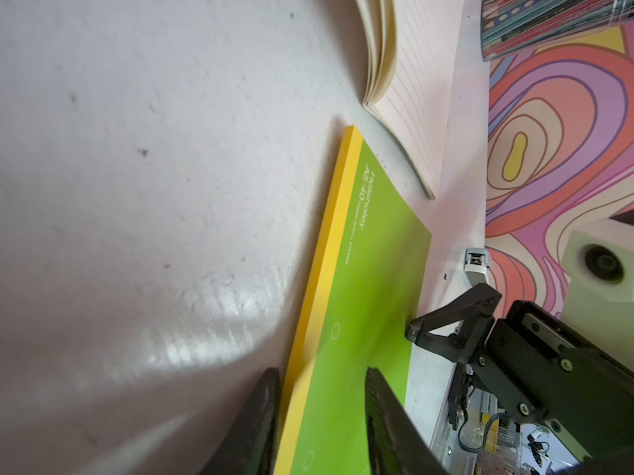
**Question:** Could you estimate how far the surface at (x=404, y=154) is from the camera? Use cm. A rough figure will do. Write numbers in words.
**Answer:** Eighteen centimetres

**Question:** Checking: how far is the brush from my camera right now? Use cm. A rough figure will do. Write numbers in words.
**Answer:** Not visible

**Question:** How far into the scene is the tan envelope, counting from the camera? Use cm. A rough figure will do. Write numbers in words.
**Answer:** Can't see any tan envelope

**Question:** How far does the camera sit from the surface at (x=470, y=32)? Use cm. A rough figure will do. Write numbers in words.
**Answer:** Thirty-two centimetres

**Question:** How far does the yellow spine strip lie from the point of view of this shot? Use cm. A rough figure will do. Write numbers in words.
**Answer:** Eleven centimetres

